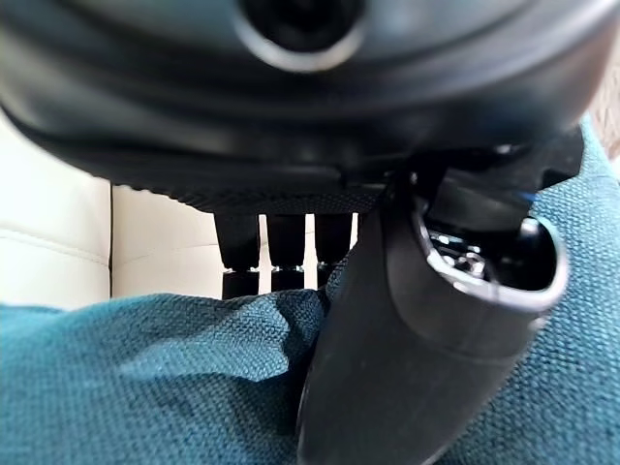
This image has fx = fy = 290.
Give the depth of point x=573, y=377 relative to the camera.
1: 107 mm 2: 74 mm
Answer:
2
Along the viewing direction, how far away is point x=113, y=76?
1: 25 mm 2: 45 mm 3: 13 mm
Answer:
2
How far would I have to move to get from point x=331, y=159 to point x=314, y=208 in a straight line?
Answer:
33 mm.
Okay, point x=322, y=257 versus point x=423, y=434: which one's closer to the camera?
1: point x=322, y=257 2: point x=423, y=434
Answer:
2
